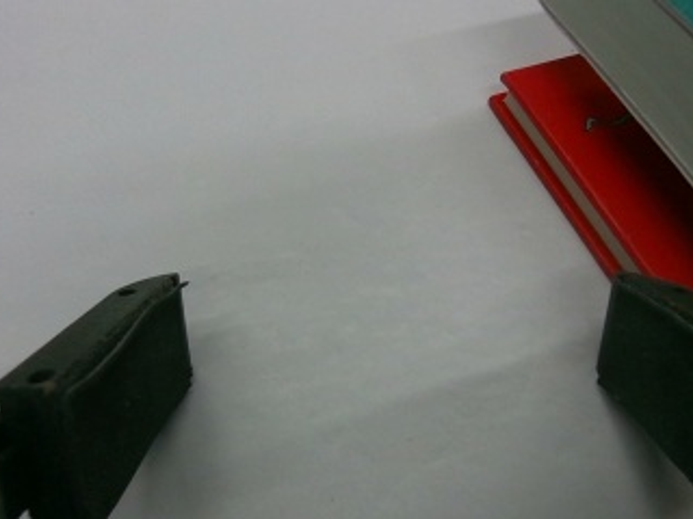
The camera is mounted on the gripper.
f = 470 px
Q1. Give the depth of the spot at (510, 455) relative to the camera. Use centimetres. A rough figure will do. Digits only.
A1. 9

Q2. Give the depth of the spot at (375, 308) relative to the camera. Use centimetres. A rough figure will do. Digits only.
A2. 11

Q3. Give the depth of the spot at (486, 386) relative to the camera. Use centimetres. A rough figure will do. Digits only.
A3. 10

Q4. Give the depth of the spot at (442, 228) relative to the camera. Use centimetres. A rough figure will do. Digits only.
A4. 12

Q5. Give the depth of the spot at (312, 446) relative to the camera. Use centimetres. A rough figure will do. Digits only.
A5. 9

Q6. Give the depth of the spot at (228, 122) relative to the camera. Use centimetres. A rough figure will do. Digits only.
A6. 13

